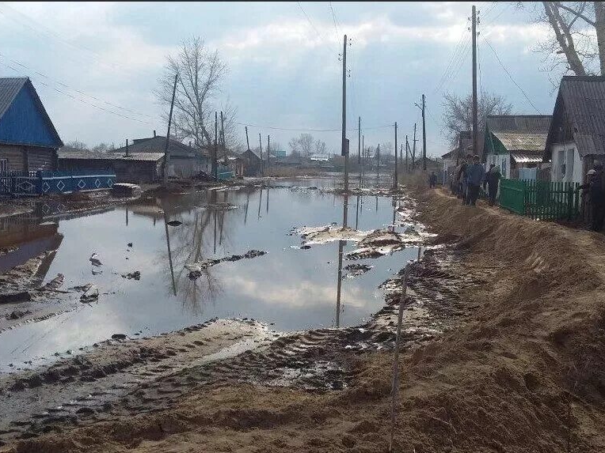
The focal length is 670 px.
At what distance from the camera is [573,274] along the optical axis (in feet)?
30.7

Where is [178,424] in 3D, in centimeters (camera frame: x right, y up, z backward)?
(-88, -142, -479)

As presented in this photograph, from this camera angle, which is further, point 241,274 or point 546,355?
point 241,274

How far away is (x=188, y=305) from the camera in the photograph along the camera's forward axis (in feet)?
34.0

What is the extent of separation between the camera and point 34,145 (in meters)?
37.6

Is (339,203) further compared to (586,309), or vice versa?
(339,203)

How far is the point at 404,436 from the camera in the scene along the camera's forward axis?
4.21 metres

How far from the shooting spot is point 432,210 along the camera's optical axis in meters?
28.6

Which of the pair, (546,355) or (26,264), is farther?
(26,264)

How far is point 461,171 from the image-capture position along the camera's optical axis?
85.1ft

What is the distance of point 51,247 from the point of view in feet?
54.2

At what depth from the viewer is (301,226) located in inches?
921

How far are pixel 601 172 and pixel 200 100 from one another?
2444 inches

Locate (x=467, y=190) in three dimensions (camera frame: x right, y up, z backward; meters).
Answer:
(5.74, 1.27, -22.91)

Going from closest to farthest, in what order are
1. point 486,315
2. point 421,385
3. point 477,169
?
point 421,385, point 486,315, point 477,169

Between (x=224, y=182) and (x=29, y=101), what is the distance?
1116 inches

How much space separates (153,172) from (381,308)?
4719 cm

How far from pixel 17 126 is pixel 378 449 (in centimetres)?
3568

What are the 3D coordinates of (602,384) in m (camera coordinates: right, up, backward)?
(2.65, -1.40, -5.77)

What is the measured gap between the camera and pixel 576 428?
198 inches

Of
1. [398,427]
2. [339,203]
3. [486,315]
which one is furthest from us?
[339,203]

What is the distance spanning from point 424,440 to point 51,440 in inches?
98.8

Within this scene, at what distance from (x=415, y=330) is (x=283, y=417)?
12.6ft
